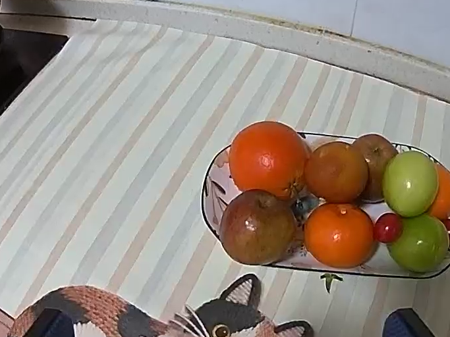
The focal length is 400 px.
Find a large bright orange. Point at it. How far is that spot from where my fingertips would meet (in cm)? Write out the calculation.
Where the fingertips would meet: pixel (226, 301), depth ≈ 13.1 cm
Large bright orange: pixel (338, 232), depth ≈ 33.1 cm
Forward = object depth − fingertip depth = 33.1 − 13.1 = 20.0 cm
Right of the fingertips ≈ 9.5 cm
Down from the fingertips ≈ -0.4 cm
Straight-line distance = √(forward² + right² + down²) = √(20.0² + 9.5² + (-0.4)²) = 22.1 cm
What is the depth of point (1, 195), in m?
0.44
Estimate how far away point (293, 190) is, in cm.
36.5
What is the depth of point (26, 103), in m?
0.53
